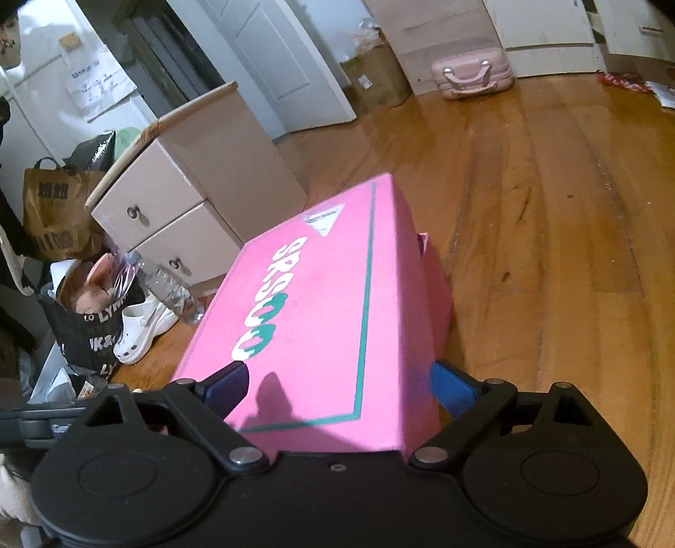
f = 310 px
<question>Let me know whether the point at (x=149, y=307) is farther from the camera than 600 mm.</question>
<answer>yes</answer>
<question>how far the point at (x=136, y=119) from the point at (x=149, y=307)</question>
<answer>about 931 mm</answer>
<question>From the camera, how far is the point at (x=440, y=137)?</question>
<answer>about 727 mm</answer>
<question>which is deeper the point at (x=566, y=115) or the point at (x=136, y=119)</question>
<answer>the point at (x=136, y=119)</answer>
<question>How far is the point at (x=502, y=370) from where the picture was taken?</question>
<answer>about 283 mm</answer>
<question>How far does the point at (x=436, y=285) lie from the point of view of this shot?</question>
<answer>about 315 mm</answer>
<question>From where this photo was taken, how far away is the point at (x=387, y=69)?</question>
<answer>about 1033 mm</answer>
